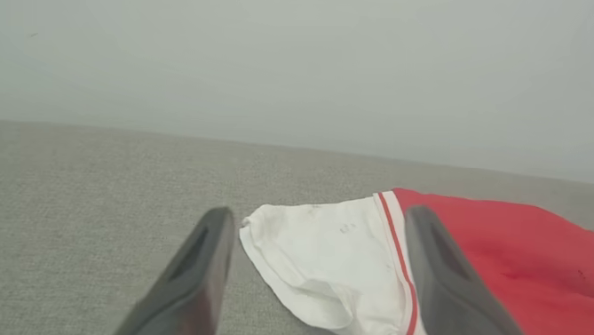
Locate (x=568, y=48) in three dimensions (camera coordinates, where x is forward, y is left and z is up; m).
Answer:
(0.617, -0.402, 0.178)

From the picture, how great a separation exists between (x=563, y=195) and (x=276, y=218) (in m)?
0.342

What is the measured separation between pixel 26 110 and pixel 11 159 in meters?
0.274

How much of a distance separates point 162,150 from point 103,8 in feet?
0.810

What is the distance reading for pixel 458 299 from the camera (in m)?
0.073

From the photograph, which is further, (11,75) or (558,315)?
(11,75)

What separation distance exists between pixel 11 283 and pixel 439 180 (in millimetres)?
377

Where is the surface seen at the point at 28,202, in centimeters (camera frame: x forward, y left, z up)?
(33.1, 19.6, -2.6)

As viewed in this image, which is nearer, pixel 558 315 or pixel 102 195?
pixel 558 315

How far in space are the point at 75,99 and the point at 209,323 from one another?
616 millimetres

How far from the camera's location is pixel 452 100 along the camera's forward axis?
25.49 inches

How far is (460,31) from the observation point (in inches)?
23.58

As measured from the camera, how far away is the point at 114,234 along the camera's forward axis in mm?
309

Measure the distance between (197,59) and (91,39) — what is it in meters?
0.132

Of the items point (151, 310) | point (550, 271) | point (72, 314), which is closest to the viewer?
point (151, 310)

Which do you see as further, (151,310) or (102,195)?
(102,195)

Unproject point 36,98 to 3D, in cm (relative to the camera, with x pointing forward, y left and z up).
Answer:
(61.7, 35.0, 9.3)

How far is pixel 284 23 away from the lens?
0.585 m

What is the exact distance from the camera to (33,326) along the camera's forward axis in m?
0.238

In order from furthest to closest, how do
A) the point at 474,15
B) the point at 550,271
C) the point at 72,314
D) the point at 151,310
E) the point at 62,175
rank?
the point at 474,15, the point at 62,175, the point at 550,271, the point at 72,314, the point at 151,310

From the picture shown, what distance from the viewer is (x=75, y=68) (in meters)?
0.601

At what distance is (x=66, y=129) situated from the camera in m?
0.468

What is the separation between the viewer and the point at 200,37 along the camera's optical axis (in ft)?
1.931
